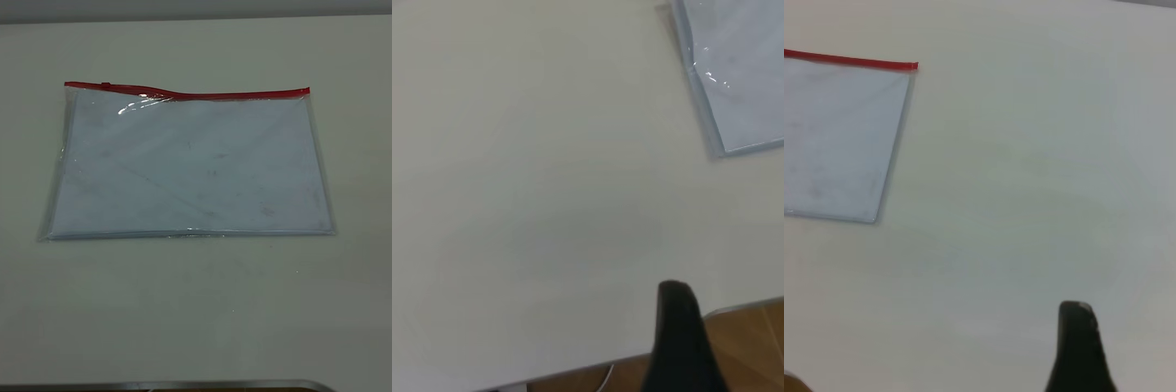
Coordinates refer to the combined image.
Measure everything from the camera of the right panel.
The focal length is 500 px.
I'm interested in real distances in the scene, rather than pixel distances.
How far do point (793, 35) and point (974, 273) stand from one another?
406 mm

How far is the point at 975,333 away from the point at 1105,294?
0.135 metres

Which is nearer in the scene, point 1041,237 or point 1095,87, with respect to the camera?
point 1041,237

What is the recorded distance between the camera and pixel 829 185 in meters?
0.543

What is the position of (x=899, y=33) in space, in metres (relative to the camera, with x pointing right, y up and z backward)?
(-0.107, 0.217, -0.672)

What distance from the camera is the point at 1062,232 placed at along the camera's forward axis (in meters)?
0.527

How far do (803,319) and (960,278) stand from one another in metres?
0.150

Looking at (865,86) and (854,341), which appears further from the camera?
(865,86)

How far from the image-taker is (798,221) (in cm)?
51.9

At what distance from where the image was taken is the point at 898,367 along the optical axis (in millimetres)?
447

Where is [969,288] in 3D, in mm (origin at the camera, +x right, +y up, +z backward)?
(-10, -91, -489)

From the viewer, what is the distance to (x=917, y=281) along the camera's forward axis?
19.29 inches

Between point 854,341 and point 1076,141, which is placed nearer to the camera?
point 854,341

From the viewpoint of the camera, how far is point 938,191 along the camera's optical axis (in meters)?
0.546

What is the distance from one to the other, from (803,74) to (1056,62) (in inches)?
12.67

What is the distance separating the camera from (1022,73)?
64.6 centimetres

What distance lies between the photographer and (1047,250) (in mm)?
514
